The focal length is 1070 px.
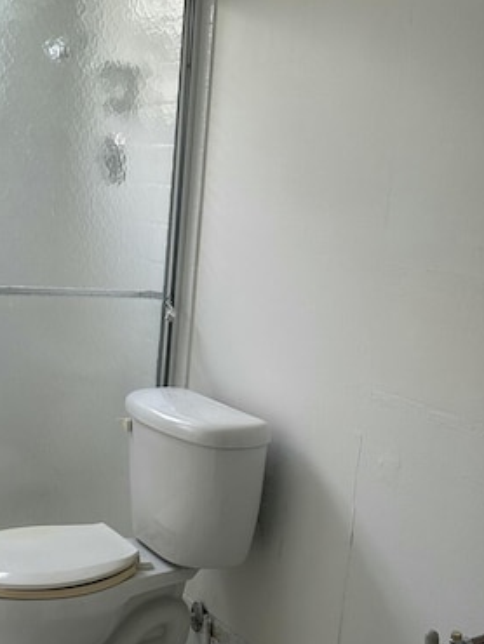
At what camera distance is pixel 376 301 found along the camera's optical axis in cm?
223

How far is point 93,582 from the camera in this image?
93.4 inches

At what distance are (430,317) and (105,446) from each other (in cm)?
127

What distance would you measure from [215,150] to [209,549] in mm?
1057

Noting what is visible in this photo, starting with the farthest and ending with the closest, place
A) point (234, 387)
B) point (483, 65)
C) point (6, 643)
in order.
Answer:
point (234, 387), point (6, 643), point (483, 65)

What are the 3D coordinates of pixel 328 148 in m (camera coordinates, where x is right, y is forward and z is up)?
(0.19, 2.40, 0.39)

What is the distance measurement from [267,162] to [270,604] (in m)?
1.09

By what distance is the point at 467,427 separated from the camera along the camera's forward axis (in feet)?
6.51

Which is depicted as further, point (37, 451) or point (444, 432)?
point (37, 451)

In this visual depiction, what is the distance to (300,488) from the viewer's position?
2491 mm

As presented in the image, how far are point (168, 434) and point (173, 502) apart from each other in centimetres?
17

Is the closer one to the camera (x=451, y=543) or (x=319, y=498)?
(x=451, y=543)

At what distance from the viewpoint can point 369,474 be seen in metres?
2.25

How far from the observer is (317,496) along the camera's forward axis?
2.43 metres

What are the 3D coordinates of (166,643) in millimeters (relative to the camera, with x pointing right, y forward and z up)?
(-189, 2641, -801)

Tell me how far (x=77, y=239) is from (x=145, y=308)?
284 mm

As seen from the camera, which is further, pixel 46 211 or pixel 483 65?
pixel 46 211

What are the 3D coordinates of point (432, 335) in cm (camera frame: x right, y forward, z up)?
(37, 208, -3)

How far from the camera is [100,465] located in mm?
3027

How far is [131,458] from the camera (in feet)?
8.96

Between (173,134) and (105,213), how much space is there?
0.29 m

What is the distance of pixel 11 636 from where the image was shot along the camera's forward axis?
2310mm

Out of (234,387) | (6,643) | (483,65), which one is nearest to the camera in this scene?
(483,65)
